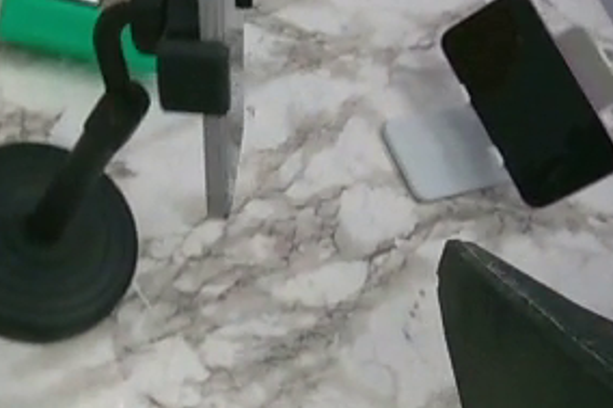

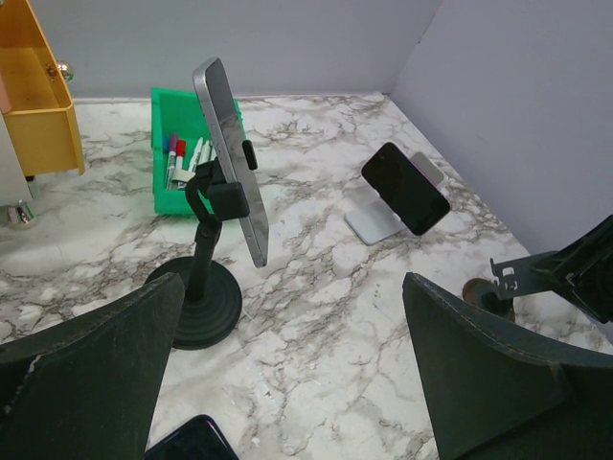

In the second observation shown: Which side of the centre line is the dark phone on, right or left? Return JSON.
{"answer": "right"}
